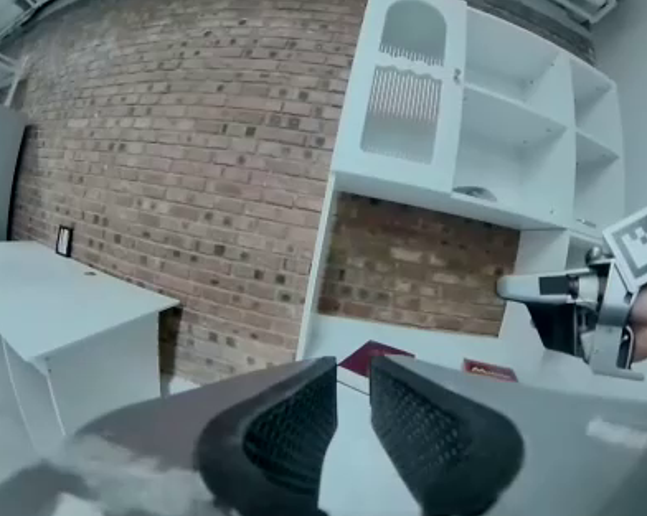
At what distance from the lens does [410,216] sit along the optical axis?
86.5cm

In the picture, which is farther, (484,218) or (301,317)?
(301,317)

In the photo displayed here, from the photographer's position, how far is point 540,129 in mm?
575

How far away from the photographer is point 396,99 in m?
0.535

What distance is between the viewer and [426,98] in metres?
0.527

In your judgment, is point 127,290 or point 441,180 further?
point 127,290

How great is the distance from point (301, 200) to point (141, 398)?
38.01 inches

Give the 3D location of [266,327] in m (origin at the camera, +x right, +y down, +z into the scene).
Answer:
(-0.221, 0.271, 0.958)

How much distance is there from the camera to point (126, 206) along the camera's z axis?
3.159 feet

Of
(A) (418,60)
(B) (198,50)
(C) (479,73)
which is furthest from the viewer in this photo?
(B) (198,50)

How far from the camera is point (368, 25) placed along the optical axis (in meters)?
0.503

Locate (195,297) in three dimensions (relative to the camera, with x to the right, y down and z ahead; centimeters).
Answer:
(-52.1, 16.8, 97.1)

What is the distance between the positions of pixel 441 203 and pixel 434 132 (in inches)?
8.49

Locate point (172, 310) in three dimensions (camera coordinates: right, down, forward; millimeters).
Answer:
(-642, 234, 988)

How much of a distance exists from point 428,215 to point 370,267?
11.46 inches

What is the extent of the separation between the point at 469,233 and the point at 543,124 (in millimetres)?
466

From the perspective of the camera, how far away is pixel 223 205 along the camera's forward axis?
0.922 metres

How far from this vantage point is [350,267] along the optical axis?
2.968 feet

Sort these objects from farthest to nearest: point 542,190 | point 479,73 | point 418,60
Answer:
point 479,73 > point 542,190 > point 418,60

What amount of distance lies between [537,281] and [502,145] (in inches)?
31.92

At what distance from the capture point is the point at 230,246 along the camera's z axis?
3.073 ft

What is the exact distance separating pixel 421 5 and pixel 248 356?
4.523 ft

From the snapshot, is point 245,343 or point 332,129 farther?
point 245,343
